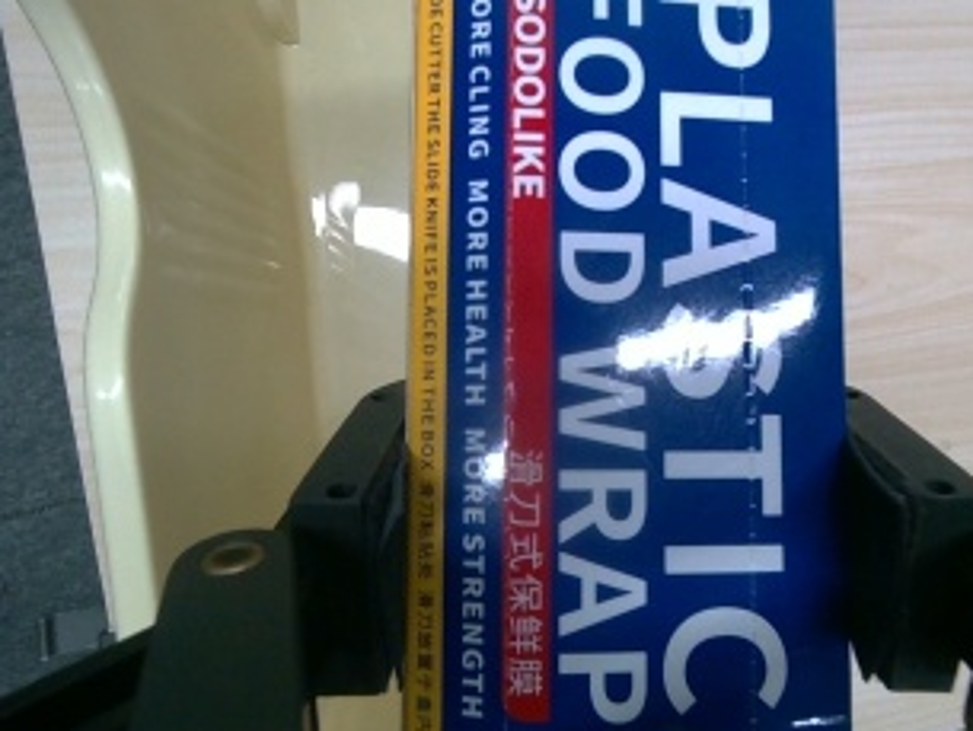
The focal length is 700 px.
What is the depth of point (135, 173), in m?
0.167
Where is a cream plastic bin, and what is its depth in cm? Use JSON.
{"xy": [240, 97], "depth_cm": 24.7}
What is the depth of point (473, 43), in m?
0.087
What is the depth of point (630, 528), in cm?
8.3
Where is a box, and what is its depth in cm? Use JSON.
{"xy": [623, 419], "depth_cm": 8.4}
